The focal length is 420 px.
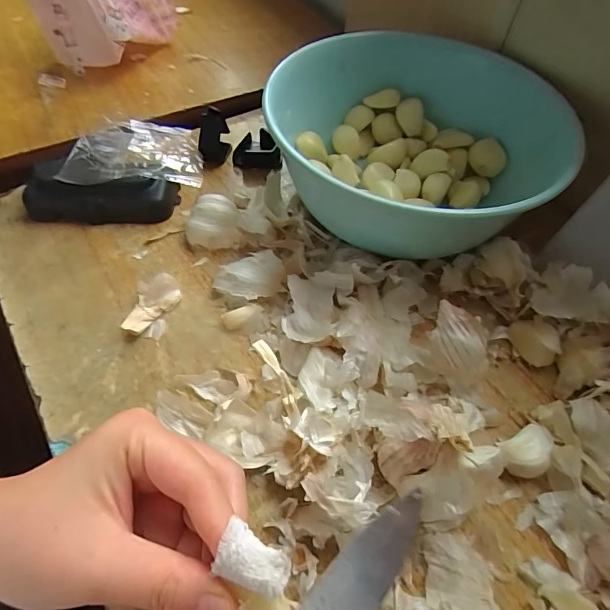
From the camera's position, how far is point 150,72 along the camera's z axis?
36.2cm

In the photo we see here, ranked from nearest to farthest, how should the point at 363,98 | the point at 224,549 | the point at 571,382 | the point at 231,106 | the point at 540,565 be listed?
the point at 224,549
the point at 540,565
the point at 571,382
the point at 363,98
the point at 231,106

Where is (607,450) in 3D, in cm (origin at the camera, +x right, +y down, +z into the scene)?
(15.1, 7.3, 20.9)

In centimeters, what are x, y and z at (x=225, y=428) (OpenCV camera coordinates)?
(-4.1, 6.4, 21.8)

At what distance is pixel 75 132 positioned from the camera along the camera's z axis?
1.052 ft

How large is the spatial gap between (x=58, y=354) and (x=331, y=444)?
16.7 cm

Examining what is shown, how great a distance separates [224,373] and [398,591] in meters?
0.138

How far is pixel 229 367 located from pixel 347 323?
0.244 feet

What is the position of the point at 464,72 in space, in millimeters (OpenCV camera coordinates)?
(105, -153, 277)

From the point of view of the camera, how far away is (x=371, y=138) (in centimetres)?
33.2

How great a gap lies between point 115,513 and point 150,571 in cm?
2.6

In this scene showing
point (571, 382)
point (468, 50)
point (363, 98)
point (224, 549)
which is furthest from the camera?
point (363, 98)

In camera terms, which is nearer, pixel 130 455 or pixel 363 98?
pixel 130 455

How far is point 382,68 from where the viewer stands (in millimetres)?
294

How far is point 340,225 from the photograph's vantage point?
27.3 centimetres

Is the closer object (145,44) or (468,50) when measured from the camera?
(468,50)

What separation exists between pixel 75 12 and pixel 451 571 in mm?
423

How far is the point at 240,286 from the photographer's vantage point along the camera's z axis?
26.0 centimetres

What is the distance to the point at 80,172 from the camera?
28.0 cm

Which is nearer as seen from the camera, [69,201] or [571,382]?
[571,382]

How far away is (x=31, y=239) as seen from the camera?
287 mm

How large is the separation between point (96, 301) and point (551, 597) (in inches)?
11.25

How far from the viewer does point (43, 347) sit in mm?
246
